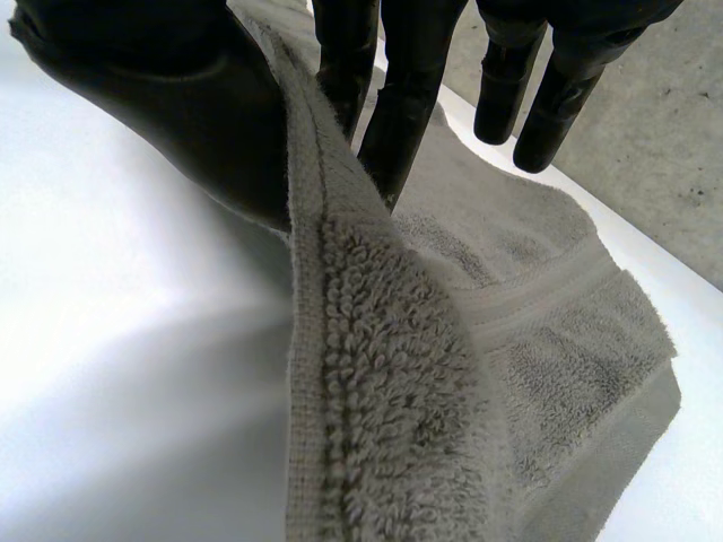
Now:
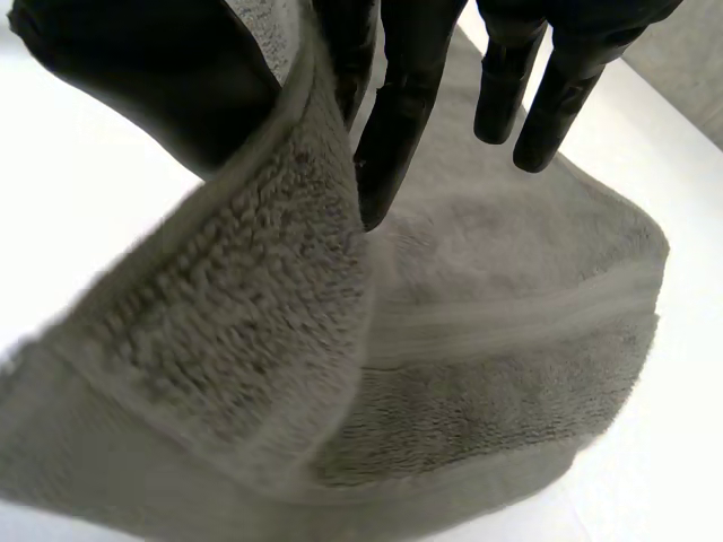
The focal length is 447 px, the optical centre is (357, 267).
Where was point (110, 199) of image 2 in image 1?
out of view
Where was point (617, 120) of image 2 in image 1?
[476, 144]
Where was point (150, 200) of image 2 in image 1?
out of view
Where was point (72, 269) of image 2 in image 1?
out of view
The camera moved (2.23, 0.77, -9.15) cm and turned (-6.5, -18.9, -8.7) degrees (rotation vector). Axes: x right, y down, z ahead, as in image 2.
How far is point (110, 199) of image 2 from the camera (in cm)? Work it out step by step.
Same point in image 1: out of view, so can't triangulate
Depth ≈ 31.8 cm
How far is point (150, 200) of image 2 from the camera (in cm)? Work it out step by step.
Same point in image 1: out of view, so can't triangulate
Depth ≈ 32.0 cm
